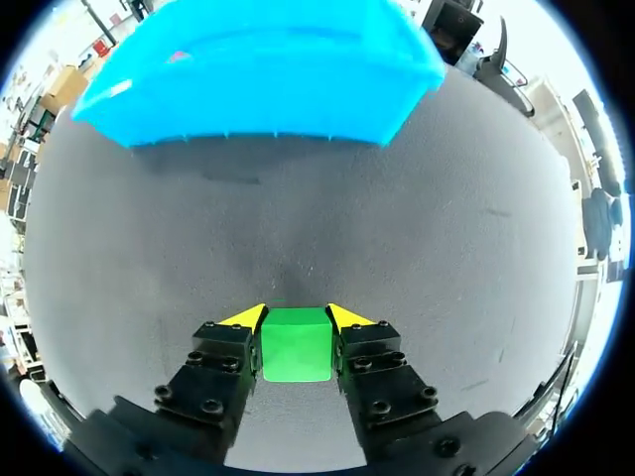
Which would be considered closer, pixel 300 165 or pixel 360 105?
pixel 360 105

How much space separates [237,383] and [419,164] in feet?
0.49

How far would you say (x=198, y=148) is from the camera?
11.8 centimetres

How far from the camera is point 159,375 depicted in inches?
3.84

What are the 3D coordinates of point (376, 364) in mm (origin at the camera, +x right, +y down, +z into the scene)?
(25, 48, 61)

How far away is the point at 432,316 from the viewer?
107 mm

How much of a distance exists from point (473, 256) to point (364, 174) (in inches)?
3.84

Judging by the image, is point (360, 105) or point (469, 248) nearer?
point (360, 105)

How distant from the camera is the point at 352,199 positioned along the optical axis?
11.5cm

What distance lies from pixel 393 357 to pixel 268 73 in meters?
0.12

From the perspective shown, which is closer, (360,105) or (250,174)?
(360,105)

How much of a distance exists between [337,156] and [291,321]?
9.4 cm

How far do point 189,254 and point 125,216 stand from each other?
68 mm

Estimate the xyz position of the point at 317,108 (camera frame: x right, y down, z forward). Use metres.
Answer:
(0.006, -0.063, 0.094)

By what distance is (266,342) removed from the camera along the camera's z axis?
0.08m

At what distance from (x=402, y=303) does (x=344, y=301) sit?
0.116 ft

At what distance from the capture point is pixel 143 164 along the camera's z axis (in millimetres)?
116

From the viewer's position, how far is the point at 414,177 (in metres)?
0.12

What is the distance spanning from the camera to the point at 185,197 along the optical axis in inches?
4.49

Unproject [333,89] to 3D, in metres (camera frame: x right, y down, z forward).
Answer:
(0.013, -0.064, 0.078)

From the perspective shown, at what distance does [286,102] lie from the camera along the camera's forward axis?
0.09 m
